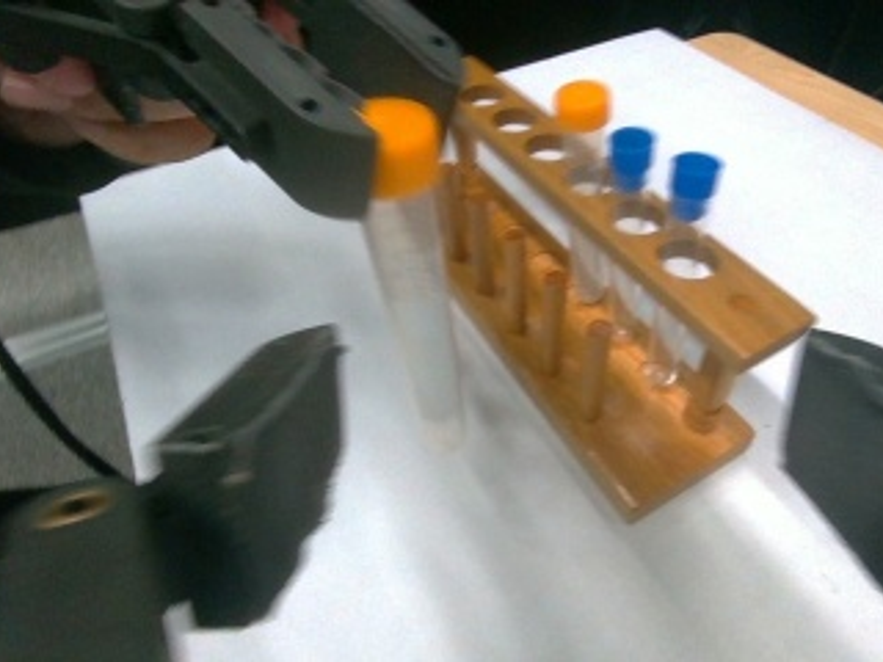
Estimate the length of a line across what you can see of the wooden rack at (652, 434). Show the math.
Physical size: about 17.9 cm
Edges: (448, 211), (750, 438)
Size in pixels = sqrt((750 - 448)^2 + (438 - 211)^2) = 378 px
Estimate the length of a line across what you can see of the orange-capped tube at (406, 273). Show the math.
Physical size: about 1.5 cm
Edges: (378, 276), (444, 270)
Size in pixels = sqrt((444 - 378)^2 + (276 - 270)^2) = 66 px
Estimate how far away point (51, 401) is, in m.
1.08
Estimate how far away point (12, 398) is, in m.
1.09
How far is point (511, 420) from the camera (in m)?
0.28
